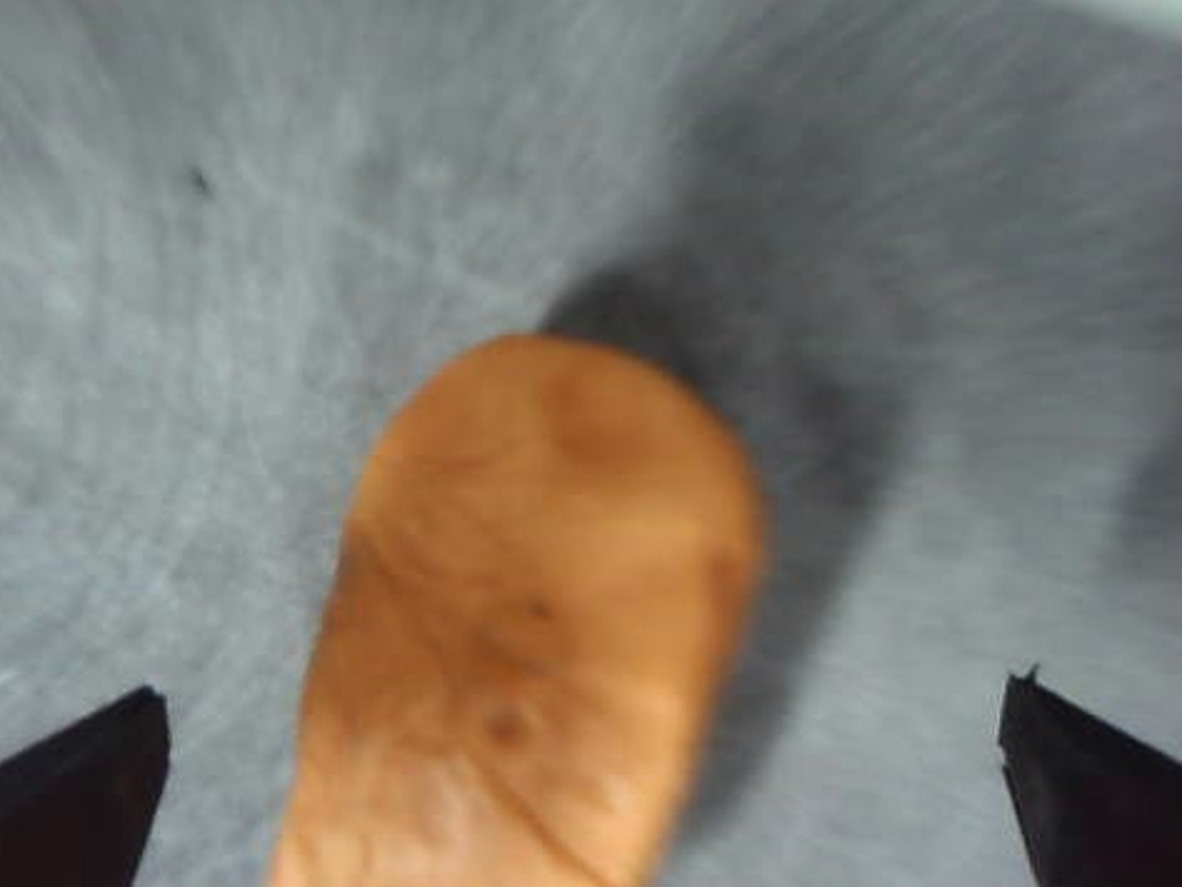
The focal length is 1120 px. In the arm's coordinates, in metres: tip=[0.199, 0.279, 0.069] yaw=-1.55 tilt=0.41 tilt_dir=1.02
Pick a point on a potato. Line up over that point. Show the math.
Potato: at (518, 675)
Where the gripper would land: (591, 721)
Offset right in the picture: about -0.009 m
Offset up in the picture: about 0.004 m
Picture right, in the arm's axes = (cos(yaw), sin(yaw)) = (cos(-1.55), sin(-1.55)) = (0.021, -1.000)
Picture up, in the arm's axes = (-sin(yaw), cos(yaw)) = (1.000, 0.021)
Move = offset right * picture right + offset up * picture up = -0.009 * (0.021, -1.000) + 0.004 * (1.000, 0.021) = (0.004, 0.009) m
New position = tip + move = (0.199, 0.279) + (0.004, 0.009) = (0.203, 0.288) m
Length of the move = sqrt(0.004^2 + 0.009^2) = 0.010 m
Lined up to begin with (within 0.02 m)? 0.010 < 0.02, so yes
